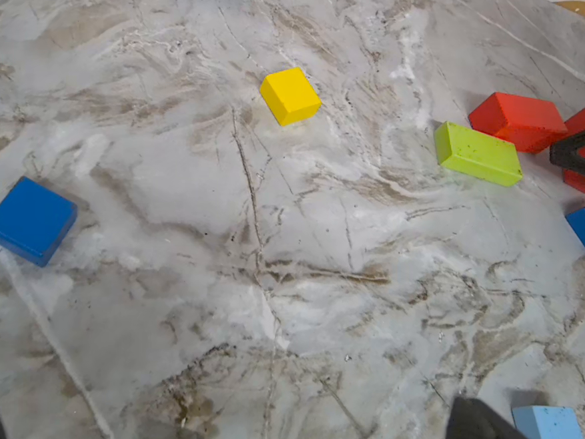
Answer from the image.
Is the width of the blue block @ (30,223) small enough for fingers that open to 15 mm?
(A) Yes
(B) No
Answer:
(B)
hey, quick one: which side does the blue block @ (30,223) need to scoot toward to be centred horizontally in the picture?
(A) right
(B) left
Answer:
(A)
